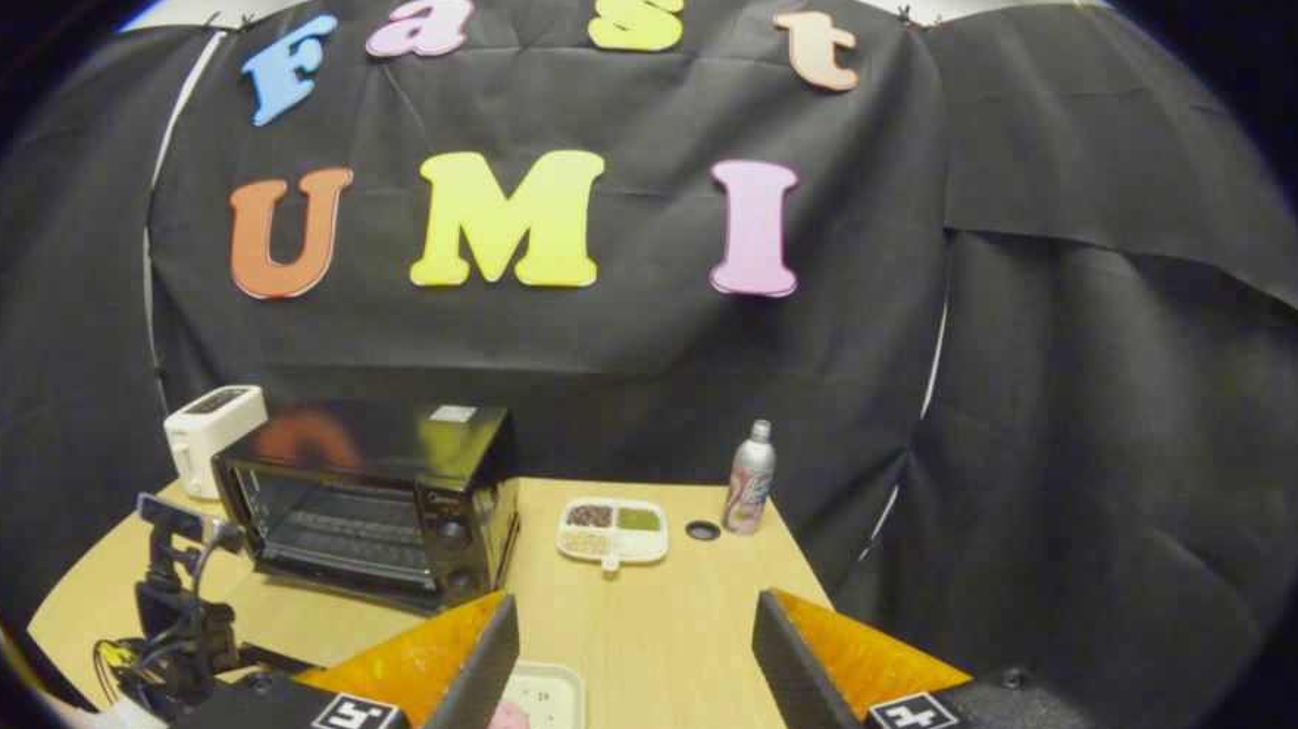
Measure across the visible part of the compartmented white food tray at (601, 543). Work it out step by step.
True size ≈ 15.5 cm
Opposite edges: (558, 530), (668, 540)
Size in the image = √((668 − 558)² + (540 − 530)²) = 110 px
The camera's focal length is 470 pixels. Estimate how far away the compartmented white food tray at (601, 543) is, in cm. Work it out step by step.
Depth = focal length × true size ÷ size in the image = 470 × 15.5 ÷ 110 = 66.2 cm
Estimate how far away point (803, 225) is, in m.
0.73
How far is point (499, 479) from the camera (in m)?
0.53
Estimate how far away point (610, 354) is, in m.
0.79
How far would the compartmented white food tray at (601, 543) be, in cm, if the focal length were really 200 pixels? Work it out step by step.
Depth = focal length × true size ÷ size in the image = 200 × 15.5 ÷ 110 = 28.2 cm
